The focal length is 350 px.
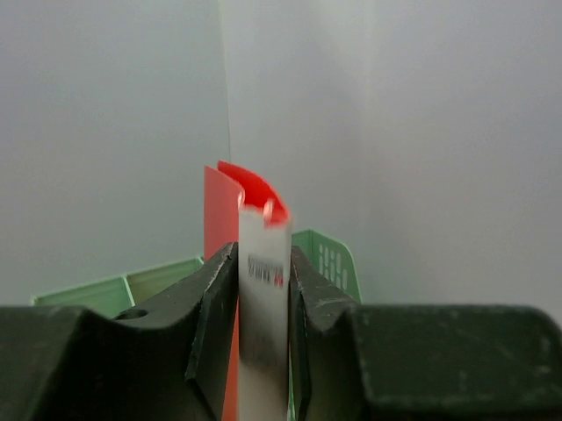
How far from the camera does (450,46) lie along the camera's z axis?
1.251 feet

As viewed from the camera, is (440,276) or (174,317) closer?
(174,317)

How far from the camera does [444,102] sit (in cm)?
40.4

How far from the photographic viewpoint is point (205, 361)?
83 mm

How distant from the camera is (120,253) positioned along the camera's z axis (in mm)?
482

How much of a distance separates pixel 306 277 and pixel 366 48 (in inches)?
16.47

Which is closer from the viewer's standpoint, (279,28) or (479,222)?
(479,222)

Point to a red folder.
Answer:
[255,189]

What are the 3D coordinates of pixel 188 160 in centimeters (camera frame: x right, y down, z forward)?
(-13.8, -8.6, 55.4)

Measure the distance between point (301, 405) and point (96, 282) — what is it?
328mm

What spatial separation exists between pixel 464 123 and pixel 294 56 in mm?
247

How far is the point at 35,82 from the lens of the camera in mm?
371

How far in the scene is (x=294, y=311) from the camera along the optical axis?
0.093 meters

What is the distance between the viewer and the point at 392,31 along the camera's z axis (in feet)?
1.352

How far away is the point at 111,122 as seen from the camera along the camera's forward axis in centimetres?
44.5

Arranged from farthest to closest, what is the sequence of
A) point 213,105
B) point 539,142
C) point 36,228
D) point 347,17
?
point 213,105
point 347,17
point 36,228
point 539,142

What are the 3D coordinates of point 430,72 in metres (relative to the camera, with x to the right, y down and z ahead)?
(0.184, -0.166, 0.401)

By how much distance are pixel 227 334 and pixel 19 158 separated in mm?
378
